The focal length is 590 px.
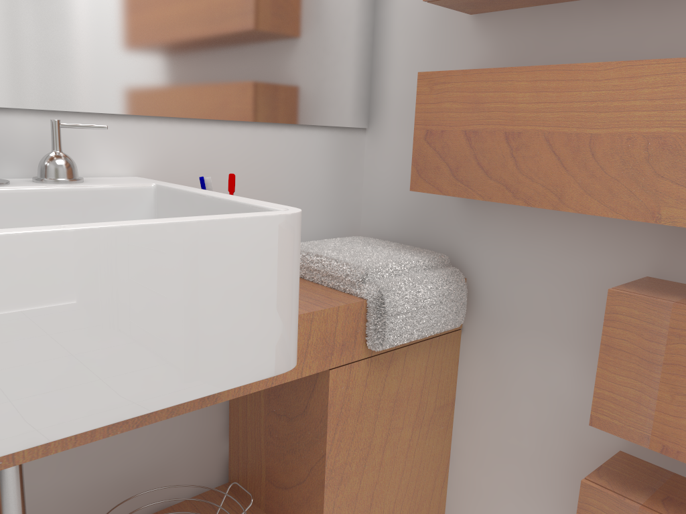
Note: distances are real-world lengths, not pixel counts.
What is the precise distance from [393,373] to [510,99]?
600 mm

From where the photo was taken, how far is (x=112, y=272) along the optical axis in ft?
2.02

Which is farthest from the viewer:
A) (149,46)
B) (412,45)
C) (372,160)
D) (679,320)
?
(372,160)

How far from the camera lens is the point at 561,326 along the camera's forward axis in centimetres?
122

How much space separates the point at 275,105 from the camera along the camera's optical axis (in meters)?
1.36

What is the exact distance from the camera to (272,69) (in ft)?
4.38

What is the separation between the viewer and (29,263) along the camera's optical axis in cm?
56

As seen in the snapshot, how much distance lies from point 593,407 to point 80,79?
1070 mm

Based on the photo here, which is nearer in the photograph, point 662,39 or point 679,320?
point 679,320

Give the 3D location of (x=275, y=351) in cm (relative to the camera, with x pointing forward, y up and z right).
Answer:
(78, -12, -9)

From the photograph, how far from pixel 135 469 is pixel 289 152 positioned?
79 cm

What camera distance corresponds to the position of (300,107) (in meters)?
1.41

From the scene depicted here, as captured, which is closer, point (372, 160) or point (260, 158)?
point (260, 158)

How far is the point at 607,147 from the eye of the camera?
0.95 meters

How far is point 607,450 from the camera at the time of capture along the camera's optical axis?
118 cm

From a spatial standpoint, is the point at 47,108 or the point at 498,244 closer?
the point at 47,108

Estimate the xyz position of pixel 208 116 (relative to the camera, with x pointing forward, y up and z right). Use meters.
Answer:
(1.25, 0.30, -0.28)

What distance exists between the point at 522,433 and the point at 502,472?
120 millimetres

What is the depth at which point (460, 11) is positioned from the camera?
4.18 feet

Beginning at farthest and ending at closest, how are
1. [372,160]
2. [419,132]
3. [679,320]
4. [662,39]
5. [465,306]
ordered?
[372,160] > [465,306] > [419,132] > [662,39] > [679,320]

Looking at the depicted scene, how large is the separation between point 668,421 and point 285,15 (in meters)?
1.10

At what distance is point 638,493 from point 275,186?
96cm

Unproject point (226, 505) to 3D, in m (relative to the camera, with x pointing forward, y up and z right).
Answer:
(1.38, -0.58, -0.27)
